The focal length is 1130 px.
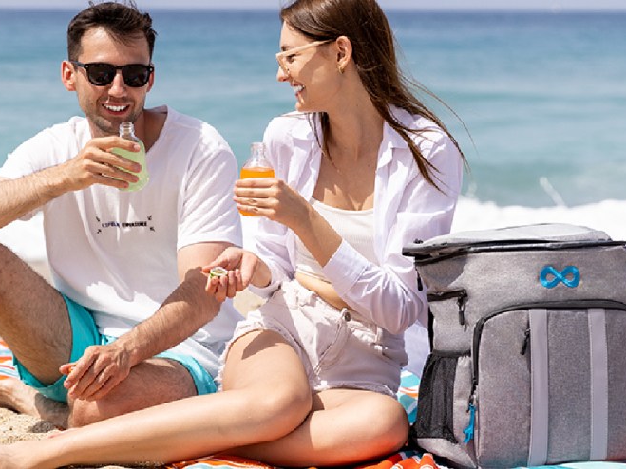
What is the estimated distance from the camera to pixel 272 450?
3607 millimetres

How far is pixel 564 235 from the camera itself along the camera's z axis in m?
3.49

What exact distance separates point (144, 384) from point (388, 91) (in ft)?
4.35

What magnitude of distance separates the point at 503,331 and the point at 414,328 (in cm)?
73

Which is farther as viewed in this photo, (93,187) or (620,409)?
(93,187)

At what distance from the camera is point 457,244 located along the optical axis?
3.49m

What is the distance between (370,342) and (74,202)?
1260 mm

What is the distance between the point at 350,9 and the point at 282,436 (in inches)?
57.6

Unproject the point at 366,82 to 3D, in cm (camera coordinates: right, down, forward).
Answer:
(19, -53, 395)

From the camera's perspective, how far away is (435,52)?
2885 cm

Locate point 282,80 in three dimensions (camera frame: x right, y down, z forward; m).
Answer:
(-0.11, -0.54, 3.97)

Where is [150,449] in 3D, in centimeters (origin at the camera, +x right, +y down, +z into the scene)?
(-50, 67, 348)

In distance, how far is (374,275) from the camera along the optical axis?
11.9ft

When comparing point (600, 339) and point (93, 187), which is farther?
point (93, 187)

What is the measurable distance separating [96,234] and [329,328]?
100 centimetres

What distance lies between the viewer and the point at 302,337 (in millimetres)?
3846

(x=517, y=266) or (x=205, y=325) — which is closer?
(x=517, y=266)

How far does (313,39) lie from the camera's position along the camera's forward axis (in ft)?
12.7

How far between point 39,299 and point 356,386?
3.82 ft

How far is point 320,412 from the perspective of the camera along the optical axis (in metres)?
3.64

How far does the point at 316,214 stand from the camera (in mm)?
3623
